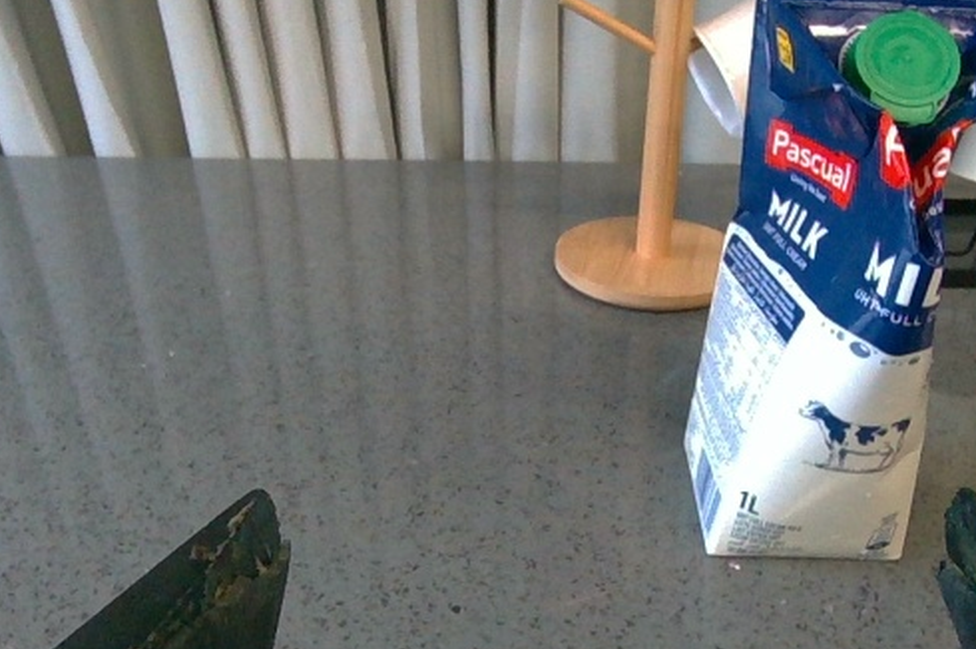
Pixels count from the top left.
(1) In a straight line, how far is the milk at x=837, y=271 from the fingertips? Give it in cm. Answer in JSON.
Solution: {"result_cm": 16.8}
